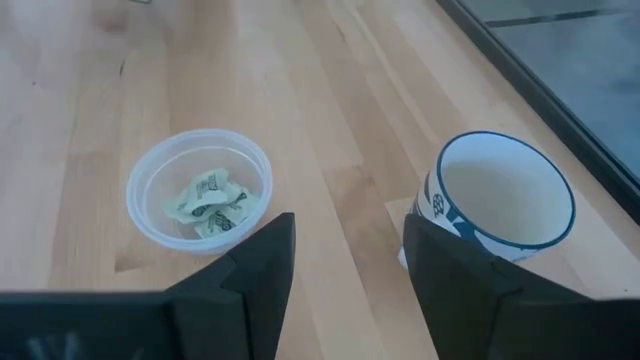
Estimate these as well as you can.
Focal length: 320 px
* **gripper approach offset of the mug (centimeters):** 12.4
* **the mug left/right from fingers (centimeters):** right by 12.0
